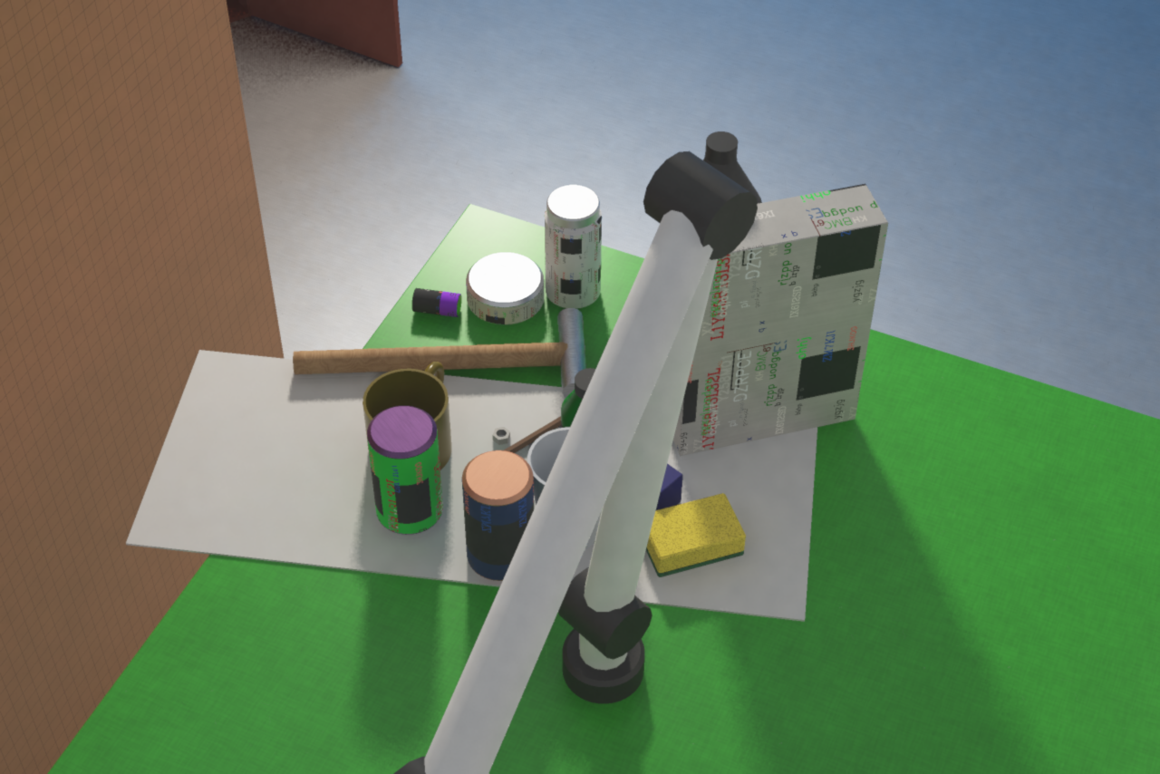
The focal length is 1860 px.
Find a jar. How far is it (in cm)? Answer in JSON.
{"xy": [573, 246], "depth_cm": 196.1}
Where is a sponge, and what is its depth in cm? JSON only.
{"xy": [694, 535], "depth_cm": 178.2}
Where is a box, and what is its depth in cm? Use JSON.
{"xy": [787, 323], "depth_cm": 178.6}
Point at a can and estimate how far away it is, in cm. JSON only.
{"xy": [496, 509], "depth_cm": 169.8}
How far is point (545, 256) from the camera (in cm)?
200.7
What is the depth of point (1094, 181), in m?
3.26
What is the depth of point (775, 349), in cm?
180.9
